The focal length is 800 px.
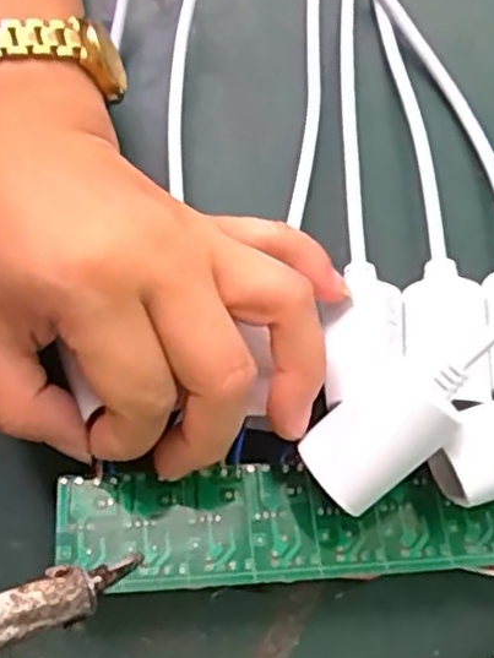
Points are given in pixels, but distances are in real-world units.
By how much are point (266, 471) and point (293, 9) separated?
197mm

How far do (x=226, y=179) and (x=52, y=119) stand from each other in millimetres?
81

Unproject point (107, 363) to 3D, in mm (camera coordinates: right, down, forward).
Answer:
(-39, 10, 219)

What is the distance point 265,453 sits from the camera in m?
0.269

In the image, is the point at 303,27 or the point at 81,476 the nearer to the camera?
the point at 81,476

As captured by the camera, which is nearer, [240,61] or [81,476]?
[81,476]

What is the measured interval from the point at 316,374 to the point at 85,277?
0.246 ft

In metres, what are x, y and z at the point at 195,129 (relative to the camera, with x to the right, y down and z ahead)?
(-0.021, -0.080, 0.319)

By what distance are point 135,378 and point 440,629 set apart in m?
0.133

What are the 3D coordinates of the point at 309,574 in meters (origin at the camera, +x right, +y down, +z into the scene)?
(0.019, 0.076, 0.249)

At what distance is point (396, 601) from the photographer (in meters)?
0.263

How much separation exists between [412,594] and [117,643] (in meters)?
0.098

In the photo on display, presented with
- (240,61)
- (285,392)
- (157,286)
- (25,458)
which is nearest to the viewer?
(157,286)

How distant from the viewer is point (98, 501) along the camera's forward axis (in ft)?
0.844

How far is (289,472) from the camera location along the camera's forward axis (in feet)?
0.867

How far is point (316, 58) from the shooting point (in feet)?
1.095

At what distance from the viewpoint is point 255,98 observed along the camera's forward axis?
0.329 meters

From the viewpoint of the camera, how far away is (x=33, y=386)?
9.58 inches

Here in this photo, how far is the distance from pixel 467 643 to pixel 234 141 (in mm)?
201

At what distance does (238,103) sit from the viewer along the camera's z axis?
0.326 meters

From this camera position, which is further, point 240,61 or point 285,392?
point 240,61

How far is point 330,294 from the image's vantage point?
266mm

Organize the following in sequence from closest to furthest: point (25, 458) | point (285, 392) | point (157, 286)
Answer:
point (157, 286) → point (285, 392) → point (25, 458)
